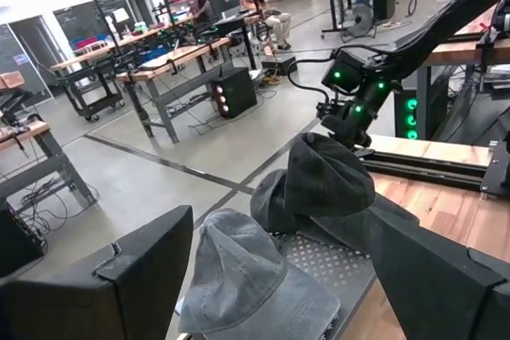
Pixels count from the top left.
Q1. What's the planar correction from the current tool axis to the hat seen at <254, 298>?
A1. 0.7 centimetres left / 21.7 centimetres down

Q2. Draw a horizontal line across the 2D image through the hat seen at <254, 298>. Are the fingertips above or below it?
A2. above

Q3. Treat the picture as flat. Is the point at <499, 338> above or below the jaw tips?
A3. below

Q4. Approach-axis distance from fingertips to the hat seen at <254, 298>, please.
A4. 20.1 centimetres

